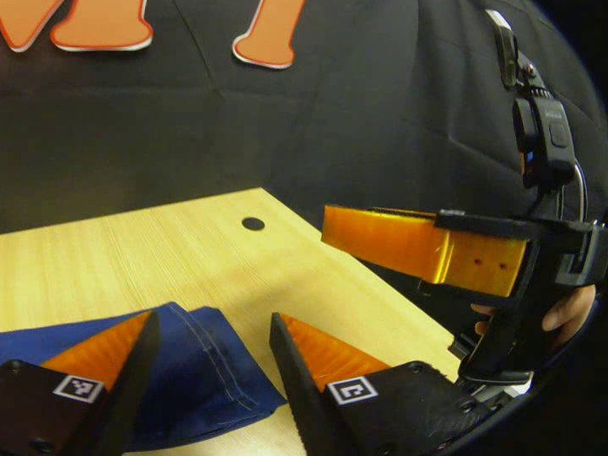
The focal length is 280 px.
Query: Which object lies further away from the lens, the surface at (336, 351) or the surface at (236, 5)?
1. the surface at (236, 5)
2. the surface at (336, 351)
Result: 1
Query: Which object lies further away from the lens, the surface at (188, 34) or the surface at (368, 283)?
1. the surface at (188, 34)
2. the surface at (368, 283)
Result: 2
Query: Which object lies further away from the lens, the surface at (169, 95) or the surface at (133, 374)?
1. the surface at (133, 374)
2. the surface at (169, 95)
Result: 2
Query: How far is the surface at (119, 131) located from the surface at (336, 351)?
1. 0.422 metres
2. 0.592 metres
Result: 1
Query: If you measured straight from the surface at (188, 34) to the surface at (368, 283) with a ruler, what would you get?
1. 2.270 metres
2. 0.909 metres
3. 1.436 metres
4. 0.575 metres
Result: 4
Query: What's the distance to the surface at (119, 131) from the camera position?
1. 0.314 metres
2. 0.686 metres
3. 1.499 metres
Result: 1
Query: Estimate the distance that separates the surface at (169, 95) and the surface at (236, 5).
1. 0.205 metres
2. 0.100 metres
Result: 1
